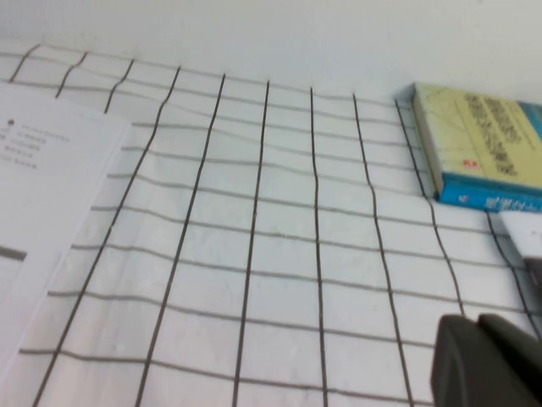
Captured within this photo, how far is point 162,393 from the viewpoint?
0.850 ft

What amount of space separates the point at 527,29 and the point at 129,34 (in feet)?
1.306

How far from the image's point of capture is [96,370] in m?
0.262

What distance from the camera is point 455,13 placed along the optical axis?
0.506 meters

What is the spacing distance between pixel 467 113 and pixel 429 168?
98 millimetres

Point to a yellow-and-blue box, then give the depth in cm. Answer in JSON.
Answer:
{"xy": [484, 148], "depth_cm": 46.6}

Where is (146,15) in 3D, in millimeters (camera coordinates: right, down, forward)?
(-121, -196, 511)

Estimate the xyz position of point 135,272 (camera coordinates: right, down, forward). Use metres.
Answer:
(-0.082, 0.035, 0.316)

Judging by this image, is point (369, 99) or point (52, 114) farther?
point (369, 99)

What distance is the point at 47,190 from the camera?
0.353 meters

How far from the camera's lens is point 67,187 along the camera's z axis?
0.359m

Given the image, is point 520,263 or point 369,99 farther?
point 369,99

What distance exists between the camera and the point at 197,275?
323 millimetres

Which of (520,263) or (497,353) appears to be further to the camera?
(520,263)

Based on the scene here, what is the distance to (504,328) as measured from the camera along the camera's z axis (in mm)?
106

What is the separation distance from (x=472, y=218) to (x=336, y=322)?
6.93 inches

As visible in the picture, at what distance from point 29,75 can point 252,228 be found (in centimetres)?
27.5

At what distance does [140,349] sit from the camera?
275 mm
